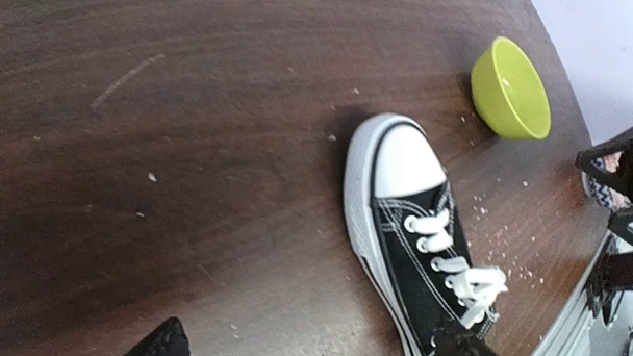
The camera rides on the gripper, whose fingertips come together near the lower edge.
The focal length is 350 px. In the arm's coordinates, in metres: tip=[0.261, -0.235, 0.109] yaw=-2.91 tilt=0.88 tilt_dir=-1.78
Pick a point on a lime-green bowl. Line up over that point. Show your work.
Lime-green bowl: at (495, 76)
Spot straight below the gripper: (228, 311)
Gap right in the picture ≈ 0.213 m
Gap up in the picture ≈ 0.188 m
Picture right, in the arm's axes = (cos(yaw), sin(yaw)) = (cos(-2.91), sin(-2.91)) = (-0.973, -0.230)
Picture up, in the arm's axes = (-sin(yaw), cos(yaw)) = (0.230, -0.973)
Move = gap right * picture right + gap up * picture up = 0.213 * (-0.973, -0.230) + 0.188 * (0.230, -0.973) = (-0.164, -0.232) m
New position = tip + move = (0.261, -0.235) + (-0.164, -0.232) = (0.097, -0.467) m
Distance to move = sqrt((-0.164)^2 + (-0.232)^2) = 0.284 m
Lined up already (within 0.02 m)? 0.284 >= 0.02, so no
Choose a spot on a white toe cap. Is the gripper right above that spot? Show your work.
White toe cap: at (407, 166)
Spot straight below the gripper: (228, 311)
Gap right in the picture ≈ 0.098 m
Gap up in the picture ≈ 0.088 m
Picture right, in the arm's axes = (cos(yaw), sin(yaw)) = (cos(-2.91), sin(-2.91)) = (-0.973, -0.230)
Picture up, in the arm's axes = (-sin(yaw), cos(yaw)) = (0.230, -0.973)
Move = gap right * picture right + gap up * picture up = 0.098 * (-0.973, -0.230) + 0.088 * (0.230, -0.973) = (-0.075, -0.108) m
New position = tip + move = (0.261, -0.235) + (-0.075, -0.108) = (0.186, -0.343) m
Distance to move = sqrt((-0.075)^2 + (-0.108)^2) = 0.131 m
Lined up (within 0.02 m)? 0.131 >= 0.02, so no
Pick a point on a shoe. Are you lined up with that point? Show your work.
Shoe: at (402, 217)
Spot straight below the gripper: (228, 311)
Gap right in the picture ≈ 0.092 m
Gap up in the picture ≈ 0.055 m
Picture right, in the arm's axes = (cos(yaw), sin(yaw)) = (cos(-2.91), sin(-2.91)) = (-0.973, -0.230)
Picture up, in the arm's axes = (-sin(yaw), cos(yaw)) = (0.230, -0.973)
Move = gap right * picture right + gap up * picture up = 0.092 * (-0.973, -0.230) + 0.055 * (0.230, -0.973) = (-0.077, -0.075) m
New position = tip + move = (0.261, -0.235) + (-0.077, -0.075) = (0.184, -0.310) m
Distance to move = sqrt((-0.077)^2 + (-0.075)^2) = 0.107 m
Lined up (within 0.02 m)? 0.107 >= 0.02, so no
